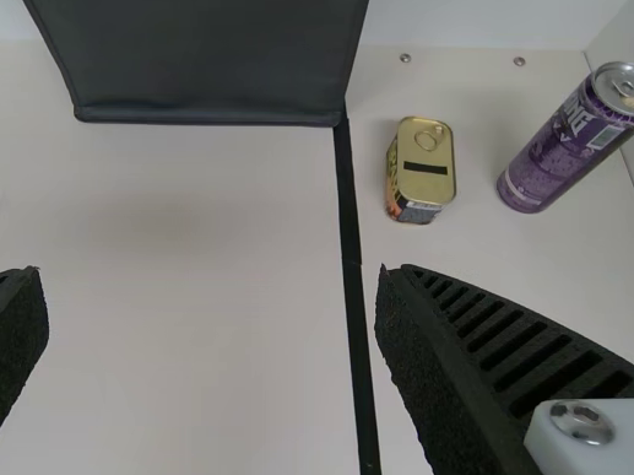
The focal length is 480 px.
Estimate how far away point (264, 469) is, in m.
0.392
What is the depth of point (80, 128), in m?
0.533
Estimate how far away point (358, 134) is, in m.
0.535
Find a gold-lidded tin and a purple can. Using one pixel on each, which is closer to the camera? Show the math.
Gold-lidded tin: pixel (421, 156), depth ≈ 46.8 cm
Purple can: pixel (595, 120), depth ≈ 37.4 cm
Depths: 37.4 < 46.8
Answer: purple can
